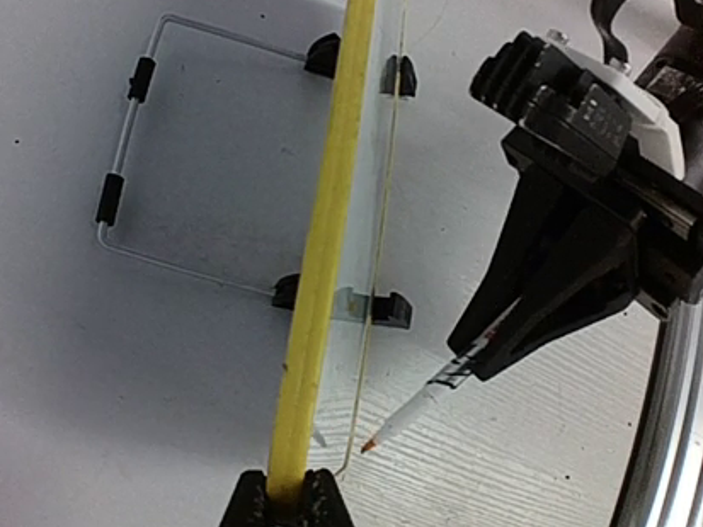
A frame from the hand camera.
required lateral move for the marker seen at x=451, y=376: right
the marker seen at x=451, y=376 approach depth from fingertips: 10.3 centimeters
